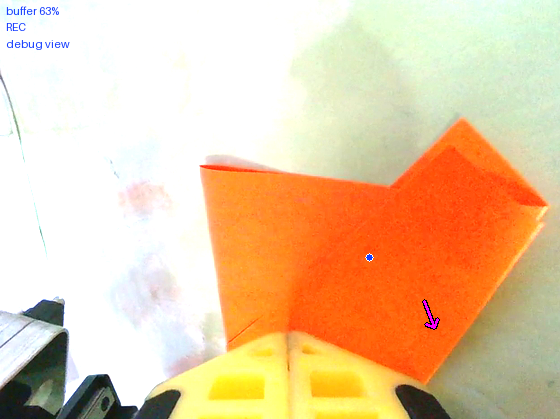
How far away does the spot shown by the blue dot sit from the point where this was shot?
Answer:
about 0.07 m
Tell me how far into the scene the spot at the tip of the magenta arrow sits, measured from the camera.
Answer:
about 0.06 m
